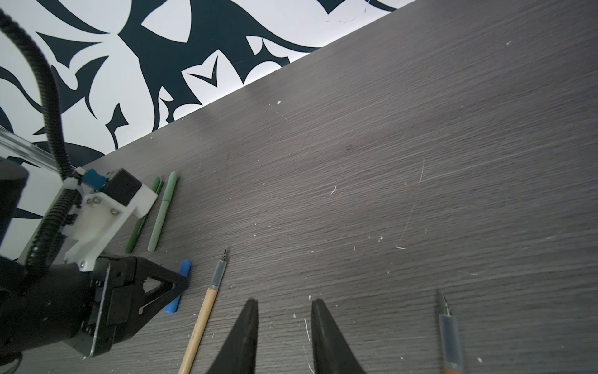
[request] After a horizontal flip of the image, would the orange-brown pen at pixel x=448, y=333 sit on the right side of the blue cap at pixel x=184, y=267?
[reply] no
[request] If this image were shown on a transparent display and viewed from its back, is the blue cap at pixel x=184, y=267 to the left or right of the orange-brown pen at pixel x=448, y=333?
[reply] right
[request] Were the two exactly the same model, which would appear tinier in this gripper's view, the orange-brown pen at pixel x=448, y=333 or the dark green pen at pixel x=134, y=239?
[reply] the dark green pen
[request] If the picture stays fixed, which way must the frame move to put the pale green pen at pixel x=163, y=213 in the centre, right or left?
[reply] left
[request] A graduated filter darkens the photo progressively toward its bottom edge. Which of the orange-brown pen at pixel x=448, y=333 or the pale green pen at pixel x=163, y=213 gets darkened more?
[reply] the orange-brown pen
